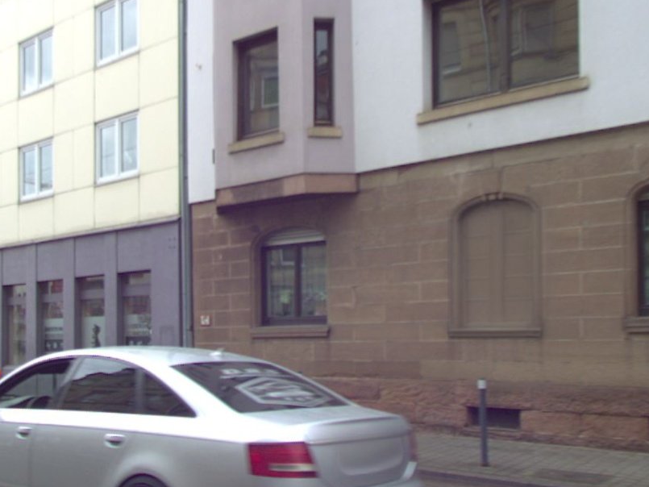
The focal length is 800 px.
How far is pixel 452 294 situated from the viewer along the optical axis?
12.3 meters

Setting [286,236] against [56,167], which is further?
[56,167]

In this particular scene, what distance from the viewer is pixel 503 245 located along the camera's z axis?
1263 centimetres

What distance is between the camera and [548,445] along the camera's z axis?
11.1 metres

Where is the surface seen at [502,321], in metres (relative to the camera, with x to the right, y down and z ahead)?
(2.52, 1.10, 11.80)

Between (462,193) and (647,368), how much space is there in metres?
3.54

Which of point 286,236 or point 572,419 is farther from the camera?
point 286,236

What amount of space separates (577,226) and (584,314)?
3.83 ft

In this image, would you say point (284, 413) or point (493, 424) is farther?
point (493, 424)

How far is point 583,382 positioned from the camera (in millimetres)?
11052

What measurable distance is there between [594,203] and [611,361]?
2040mm

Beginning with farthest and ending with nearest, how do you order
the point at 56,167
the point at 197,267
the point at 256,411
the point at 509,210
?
the point at 56,167 > the point at 197,267 > the point at 509,210 > the point at 256,411

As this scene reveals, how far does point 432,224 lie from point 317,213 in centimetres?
224

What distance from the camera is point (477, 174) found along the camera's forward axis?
1225 centimetres

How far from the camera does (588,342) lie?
11.1 m

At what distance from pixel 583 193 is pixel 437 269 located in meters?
2.33

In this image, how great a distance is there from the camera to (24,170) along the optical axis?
19758 mm

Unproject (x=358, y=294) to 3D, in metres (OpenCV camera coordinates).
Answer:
(0.53, 0.82, 13.34)

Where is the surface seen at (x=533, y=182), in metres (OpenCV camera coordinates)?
(2.89, -0.80, 11.78)

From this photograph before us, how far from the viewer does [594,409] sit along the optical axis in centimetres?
1084

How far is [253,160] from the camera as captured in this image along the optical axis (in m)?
14.0

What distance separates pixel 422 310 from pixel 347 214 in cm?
210

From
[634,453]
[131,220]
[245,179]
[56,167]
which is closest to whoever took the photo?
[634,453]
